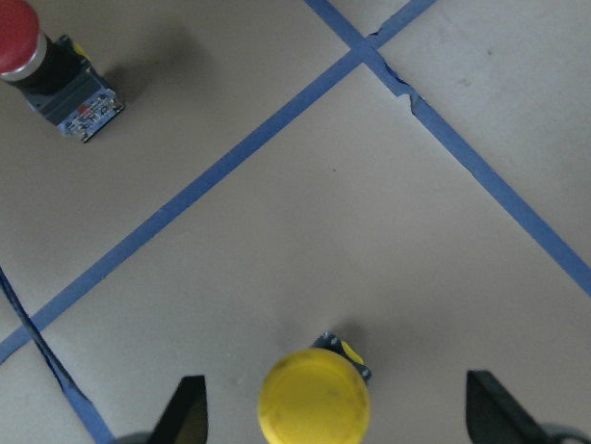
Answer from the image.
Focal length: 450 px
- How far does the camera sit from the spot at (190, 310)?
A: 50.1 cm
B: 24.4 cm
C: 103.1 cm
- B
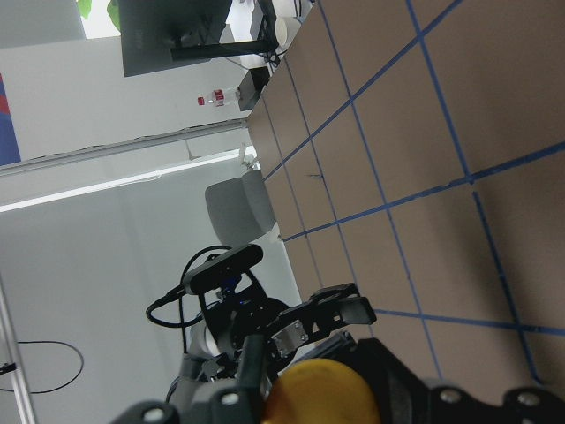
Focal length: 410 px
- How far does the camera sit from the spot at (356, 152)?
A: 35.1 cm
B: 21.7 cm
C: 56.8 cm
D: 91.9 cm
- D
